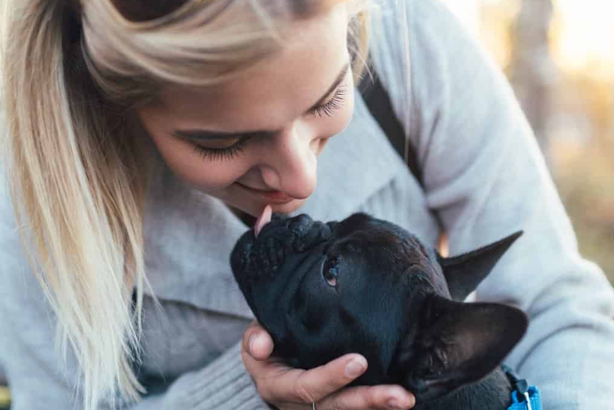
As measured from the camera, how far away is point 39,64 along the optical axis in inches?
68.0

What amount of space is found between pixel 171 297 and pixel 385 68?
38.4 inches

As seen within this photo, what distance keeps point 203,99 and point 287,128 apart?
21 cm

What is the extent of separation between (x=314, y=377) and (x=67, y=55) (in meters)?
1.06

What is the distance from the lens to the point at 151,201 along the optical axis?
6.94 ft

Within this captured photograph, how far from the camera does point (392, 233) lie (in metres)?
1.97

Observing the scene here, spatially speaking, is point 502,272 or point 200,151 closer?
point 200,151

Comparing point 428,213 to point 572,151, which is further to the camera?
point 572,151

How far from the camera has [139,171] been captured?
6.75 feet

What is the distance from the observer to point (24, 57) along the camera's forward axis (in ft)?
5.60

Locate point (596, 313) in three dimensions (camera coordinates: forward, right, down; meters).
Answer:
(2.15, 0.87, 0.33)

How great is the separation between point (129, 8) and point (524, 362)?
1618mm

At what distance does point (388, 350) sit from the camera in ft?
6.11

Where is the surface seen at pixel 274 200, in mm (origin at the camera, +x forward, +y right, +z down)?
(1936, -93, -13)

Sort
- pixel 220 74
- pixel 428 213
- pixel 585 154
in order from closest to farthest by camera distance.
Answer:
pixel 220 74 → pixel 428 213 → pixel 585 154

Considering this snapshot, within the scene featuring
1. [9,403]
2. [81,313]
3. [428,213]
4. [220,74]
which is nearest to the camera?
[220,74]

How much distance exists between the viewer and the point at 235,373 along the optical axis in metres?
2.03

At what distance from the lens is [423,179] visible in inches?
90.7

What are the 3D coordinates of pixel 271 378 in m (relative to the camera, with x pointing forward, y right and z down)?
(1.79, -0.09, 0.45)

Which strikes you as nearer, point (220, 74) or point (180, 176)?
point (220, 74)

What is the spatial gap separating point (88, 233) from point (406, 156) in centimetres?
101

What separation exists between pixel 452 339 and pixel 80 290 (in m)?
1.01

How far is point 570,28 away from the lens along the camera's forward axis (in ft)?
76.7
